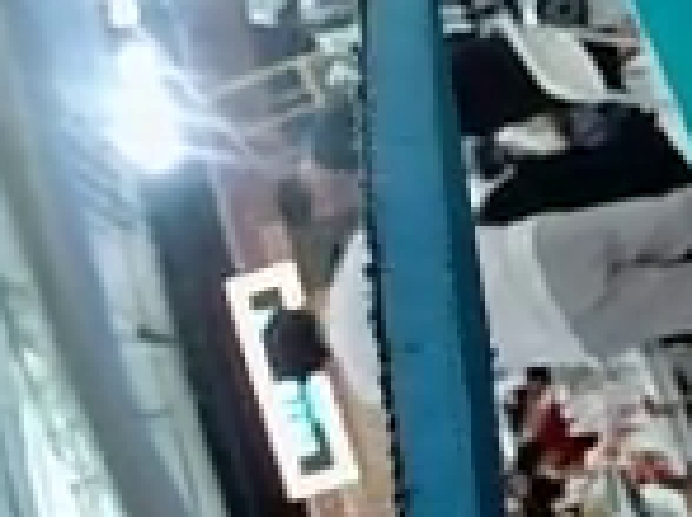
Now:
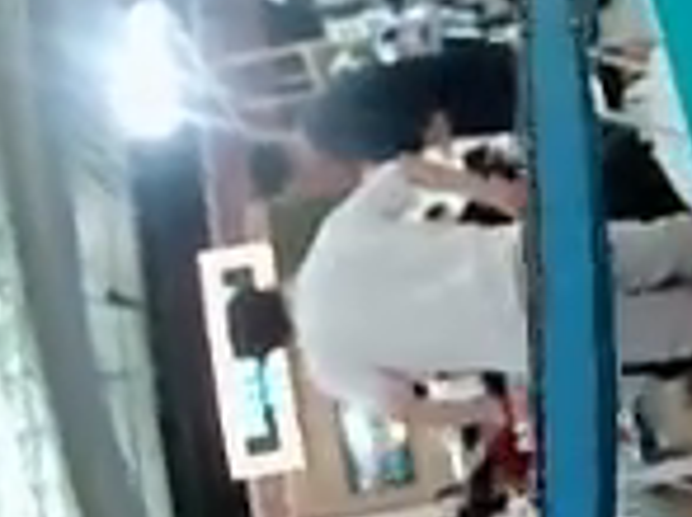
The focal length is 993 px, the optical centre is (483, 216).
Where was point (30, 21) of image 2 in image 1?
[22, 74]
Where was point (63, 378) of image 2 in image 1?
[108, 423]
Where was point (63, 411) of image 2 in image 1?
[113, 456]
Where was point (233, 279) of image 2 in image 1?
[262, 303]
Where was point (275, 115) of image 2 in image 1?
[279, 135]
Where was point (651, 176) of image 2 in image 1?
[660, 147]
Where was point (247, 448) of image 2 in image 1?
[300, 468]
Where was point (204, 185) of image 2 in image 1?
[219, 213]
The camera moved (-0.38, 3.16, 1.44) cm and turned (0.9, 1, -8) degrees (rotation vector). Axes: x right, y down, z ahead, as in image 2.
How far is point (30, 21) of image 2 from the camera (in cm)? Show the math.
Match in image 1: (22, 74)
Lens distortion: too large to triangulate
Depth by eye ~ 589.1 cm
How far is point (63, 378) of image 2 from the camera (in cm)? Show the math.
Match in image 1: (108, 423)
Lens distortion: too large to triangulate
Depth by eye ~ 611.5 cm
